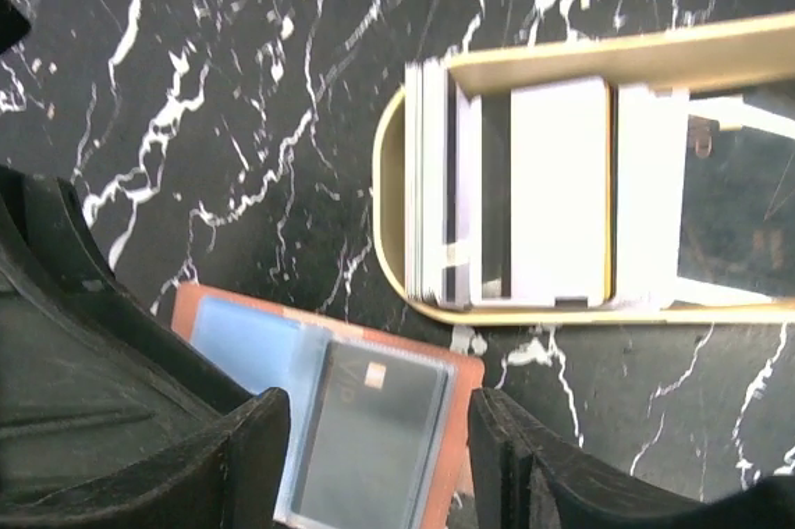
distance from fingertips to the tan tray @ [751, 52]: 18.4 cm
